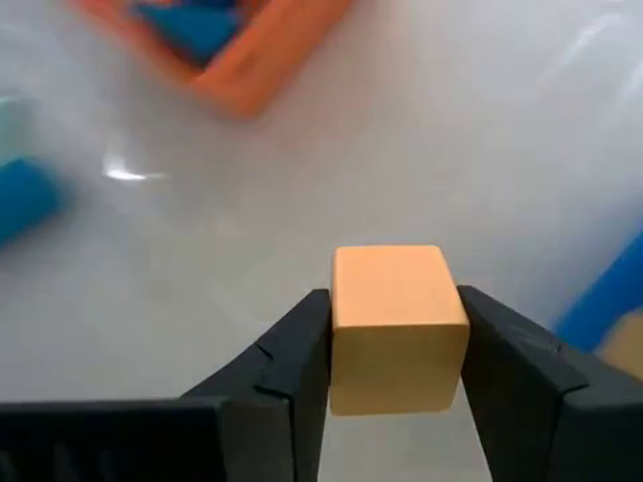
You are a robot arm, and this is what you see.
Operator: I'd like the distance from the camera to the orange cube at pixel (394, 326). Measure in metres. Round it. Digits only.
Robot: 0.09
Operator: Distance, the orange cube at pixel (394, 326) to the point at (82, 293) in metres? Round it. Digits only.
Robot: 0.20
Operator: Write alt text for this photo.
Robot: A black gripper holds a small orange block above a blurry pale surface with colorful objects around the edges.
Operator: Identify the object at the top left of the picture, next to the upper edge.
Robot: It is a blurry orange container-like object with something blue inside it.
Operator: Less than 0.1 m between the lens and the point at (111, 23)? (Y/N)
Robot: N
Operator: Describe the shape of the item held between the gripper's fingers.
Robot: It is shaped like a cube, with flat square faces.
